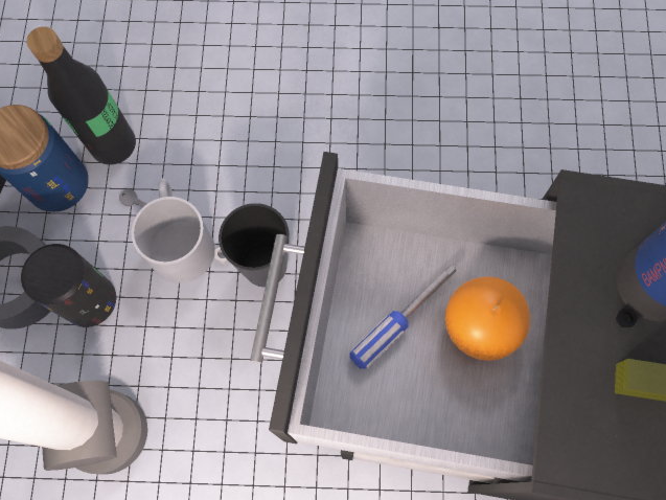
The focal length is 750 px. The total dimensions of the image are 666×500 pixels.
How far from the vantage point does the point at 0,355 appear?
0.879 meters

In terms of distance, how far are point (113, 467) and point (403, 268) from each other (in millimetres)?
379

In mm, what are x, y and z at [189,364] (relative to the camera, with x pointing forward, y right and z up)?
(871, -166, -133)

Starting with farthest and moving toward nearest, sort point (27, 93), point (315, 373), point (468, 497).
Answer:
point (27, 93) → point (468, 497) → point (315, 373)

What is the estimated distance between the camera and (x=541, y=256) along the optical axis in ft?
2.410

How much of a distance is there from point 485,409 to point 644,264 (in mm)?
233

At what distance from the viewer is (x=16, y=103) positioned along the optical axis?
0.982 metres

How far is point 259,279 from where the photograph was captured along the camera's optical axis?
847mm

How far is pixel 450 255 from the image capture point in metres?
0.737

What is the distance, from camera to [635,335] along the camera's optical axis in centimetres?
56.1

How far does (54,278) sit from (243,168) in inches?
10.85

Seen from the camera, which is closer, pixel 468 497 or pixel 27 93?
pixel 468 497

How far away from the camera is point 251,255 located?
90.6 centimetres

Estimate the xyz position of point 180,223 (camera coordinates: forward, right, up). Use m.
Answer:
(0.921, -0.188, 0.033)

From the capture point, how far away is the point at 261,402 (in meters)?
0.855

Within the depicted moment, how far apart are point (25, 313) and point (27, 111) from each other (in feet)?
0.742
